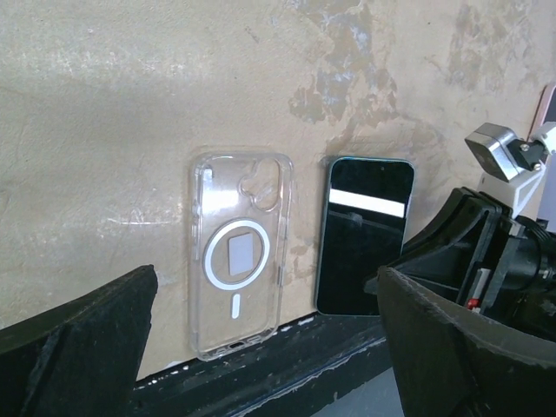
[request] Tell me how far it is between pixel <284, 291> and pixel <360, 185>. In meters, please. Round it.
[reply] About 0.11 meters apart.
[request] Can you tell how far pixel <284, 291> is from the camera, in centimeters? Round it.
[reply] Pixel <284, 291> sits about 32 centimeters away.
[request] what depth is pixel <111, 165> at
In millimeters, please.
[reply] 209 millimeters.
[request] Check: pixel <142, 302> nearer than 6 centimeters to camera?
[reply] Nope.
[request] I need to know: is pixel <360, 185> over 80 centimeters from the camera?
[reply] Nope.
